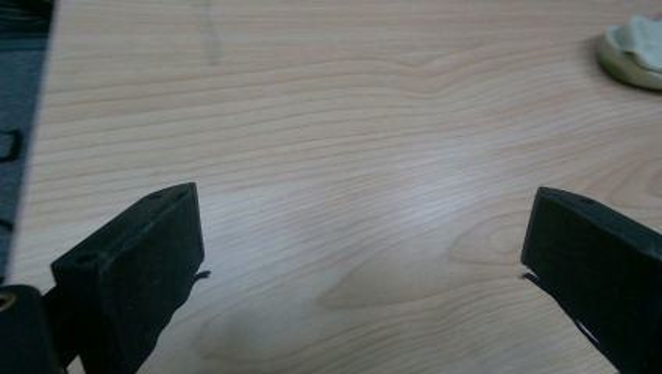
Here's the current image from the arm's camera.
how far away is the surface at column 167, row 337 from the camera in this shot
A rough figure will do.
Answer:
4 in or so.
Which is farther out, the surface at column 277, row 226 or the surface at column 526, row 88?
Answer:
The surface at column 526, row 88 is more distant.
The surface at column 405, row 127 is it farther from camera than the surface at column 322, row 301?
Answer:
yes
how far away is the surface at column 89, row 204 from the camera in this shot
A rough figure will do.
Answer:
About 5 in.
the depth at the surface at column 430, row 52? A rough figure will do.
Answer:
That's 9 in.
